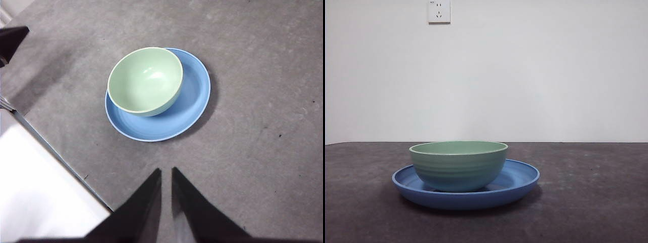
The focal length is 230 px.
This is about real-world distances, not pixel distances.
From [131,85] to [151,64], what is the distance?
5.5cm

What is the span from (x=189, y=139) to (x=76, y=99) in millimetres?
261

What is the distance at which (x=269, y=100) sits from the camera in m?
0.387

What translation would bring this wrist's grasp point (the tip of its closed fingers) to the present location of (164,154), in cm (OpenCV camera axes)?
(-0.3, 2.8, 26.3)

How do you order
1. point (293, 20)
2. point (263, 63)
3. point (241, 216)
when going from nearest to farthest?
point (241, 216)
point (263, 63)
point (293, 20)

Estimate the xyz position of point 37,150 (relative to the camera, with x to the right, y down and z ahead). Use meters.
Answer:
(-0.251, 0.058, 0.448)

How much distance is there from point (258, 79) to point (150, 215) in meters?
0.384

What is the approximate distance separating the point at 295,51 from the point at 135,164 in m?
0.354

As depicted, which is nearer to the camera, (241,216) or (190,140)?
(241,216)

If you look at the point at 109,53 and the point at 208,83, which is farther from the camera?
the point at 109,53

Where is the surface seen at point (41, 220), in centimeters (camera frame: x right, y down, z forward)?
(-20.8, 16.7, 38.4)

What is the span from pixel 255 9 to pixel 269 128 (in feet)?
0.898

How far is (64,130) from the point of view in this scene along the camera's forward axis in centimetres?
45.7

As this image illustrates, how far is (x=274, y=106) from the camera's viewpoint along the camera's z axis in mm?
380

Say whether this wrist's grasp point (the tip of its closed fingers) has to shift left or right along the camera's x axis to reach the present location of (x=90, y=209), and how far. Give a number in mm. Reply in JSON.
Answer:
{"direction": "left", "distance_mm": 124}

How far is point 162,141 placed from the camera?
1.306 ft

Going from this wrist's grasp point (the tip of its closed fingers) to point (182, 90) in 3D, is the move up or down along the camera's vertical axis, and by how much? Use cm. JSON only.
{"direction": "up", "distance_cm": 8.6}

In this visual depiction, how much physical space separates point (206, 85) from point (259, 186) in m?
0.190

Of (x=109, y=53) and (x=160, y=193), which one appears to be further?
(x=109, y=53)

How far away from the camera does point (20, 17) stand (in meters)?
0.672

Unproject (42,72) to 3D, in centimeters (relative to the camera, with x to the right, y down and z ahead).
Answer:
(-29.4, -11.5, 54.5)

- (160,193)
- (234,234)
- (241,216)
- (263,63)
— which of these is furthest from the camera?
(263,63)

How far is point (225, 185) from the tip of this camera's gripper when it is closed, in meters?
0.246

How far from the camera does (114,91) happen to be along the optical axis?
0.410 m

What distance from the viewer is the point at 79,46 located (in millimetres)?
556

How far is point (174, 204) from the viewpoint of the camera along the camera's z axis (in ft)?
0.354

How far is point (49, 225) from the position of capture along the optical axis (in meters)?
0.377
